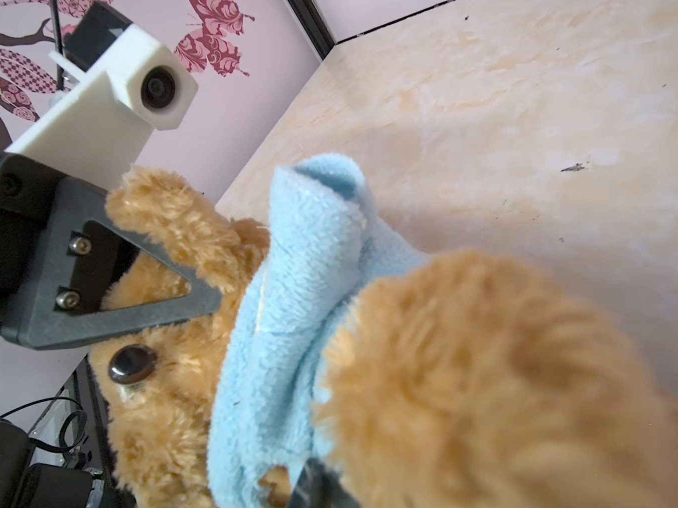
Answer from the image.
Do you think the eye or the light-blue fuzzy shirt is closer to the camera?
The light-blue fuzzy shirt

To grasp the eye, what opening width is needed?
0.016 meters

